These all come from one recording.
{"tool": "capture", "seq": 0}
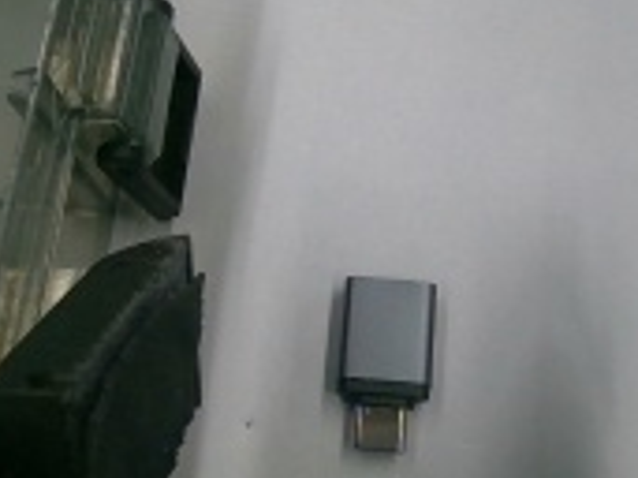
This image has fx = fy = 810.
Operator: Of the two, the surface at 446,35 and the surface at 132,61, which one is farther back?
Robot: surface at 446,35
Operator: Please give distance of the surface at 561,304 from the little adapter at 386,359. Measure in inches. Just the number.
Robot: 1.3
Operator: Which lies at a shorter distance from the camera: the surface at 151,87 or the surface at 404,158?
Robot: surface at 151,87
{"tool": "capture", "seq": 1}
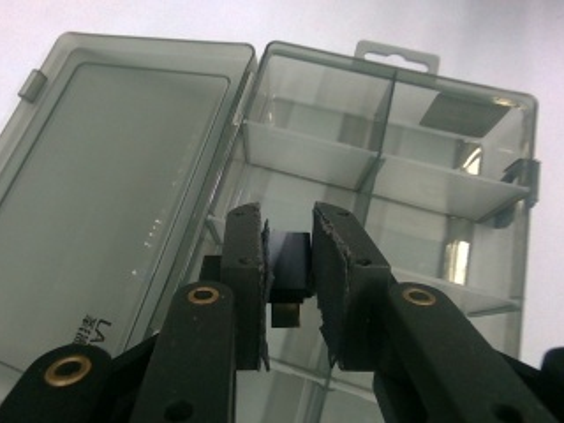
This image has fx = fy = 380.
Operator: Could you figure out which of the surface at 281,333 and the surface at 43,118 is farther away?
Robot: surface at 43,118
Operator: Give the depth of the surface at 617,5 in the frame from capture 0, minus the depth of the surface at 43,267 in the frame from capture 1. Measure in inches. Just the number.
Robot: -1.6
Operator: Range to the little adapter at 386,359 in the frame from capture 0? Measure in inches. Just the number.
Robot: 4.9
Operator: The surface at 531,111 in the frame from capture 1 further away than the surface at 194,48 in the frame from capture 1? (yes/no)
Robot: no
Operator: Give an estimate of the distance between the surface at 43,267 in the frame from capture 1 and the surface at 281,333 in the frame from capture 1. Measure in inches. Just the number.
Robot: 5.0
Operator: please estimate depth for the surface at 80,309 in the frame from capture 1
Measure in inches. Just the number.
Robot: 7.2
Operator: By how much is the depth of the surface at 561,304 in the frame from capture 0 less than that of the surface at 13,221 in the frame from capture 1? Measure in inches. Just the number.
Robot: 2.5
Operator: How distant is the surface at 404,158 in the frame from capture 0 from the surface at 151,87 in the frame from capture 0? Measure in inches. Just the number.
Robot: 1.8
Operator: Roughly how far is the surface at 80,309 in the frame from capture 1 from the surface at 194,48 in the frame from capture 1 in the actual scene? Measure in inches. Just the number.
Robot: 6.1
